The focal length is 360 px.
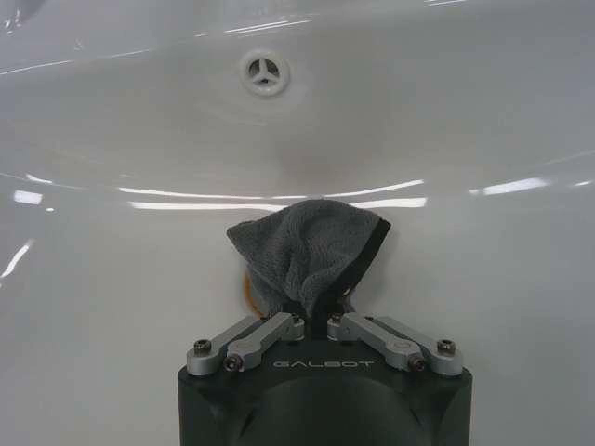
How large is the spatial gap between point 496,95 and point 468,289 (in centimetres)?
11.2

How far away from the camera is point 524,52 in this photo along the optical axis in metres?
0.178

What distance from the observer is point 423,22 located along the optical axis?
17.1cm

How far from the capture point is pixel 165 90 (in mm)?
213

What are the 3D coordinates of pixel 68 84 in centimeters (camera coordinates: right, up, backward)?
(-13.8, 8.7, -22.1)

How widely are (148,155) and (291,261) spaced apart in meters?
0.132

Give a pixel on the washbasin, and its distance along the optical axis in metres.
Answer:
(112,280), 0.265 metres

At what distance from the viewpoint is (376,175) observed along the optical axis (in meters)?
0.232

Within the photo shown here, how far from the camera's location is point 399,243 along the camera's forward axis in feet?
0.754

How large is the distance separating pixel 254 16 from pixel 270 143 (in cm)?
7.0

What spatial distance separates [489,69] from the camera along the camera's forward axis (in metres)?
0.184

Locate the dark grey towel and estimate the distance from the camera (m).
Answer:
(311, 253), 0.196 m

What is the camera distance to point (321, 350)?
13.5cm

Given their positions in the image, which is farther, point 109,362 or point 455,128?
point 109,362

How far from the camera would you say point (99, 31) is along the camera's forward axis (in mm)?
215

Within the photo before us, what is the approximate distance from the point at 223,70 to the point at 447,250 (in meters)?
0.171

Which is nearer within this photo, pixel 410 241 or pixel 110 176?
pixel 410 241

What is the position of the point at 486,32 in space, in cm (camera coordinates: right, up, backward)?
(9.2, 9.2, -17.1)

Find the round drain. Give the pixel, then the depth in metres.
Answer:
[264, 72], 0.196 metres
